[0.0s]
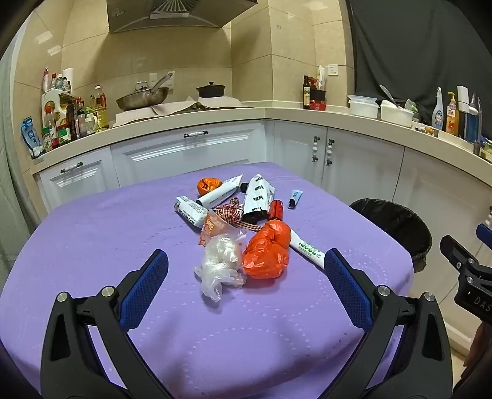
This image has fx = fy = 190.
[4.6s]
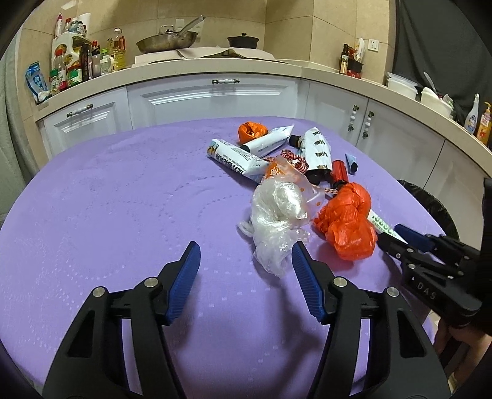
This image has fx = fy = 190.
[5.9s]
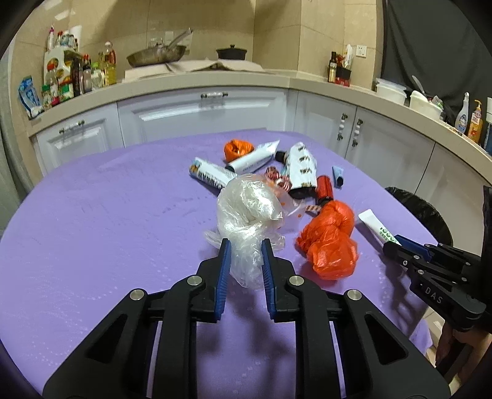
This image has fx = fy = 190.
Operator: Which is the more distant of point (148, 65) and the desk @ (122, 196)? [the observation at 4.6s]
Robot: Point (148, 65) is further away.
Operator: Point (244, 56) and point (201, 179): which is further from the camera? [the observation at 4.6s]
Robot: That would be point (244, 56).
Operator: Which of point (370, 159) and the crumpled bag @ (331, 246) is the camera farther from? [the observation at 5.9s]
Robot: Point (370, 159) lies farther out.
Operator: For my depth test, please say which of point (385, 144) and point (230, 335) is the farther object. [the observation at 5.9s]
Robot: Looks like point (385, 144).
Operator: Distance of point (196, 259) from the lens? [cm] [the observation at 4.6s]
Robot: 11.2 cm or so.
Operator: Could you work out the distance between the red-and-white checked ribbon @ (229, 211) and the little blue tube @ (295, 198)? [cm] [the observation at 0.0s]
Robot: 14.1 cm or so.
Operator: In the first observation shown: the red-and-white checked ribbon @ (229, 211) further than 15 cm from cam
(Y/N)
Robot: Y.
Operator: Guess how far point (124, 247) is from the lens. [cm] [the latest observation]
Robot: Somewhere near 17.0 cm.
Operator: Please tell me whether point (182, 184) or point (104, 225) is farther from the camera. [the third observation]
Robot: Point (182, 184) lies farther out.
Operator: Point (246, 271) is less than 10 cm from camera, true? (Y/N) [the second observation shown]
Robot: N.
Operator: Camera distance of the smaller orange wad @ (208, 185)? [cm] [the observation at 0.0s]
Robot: I'd estimate 39.0 cm.
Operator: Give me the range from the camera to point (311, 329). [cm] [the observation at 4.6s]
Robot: Its depth is about 10.6 cm.
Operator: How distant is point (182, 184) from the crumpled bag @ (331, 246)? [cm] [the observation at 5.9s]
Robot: Approximately 22.0 cm.
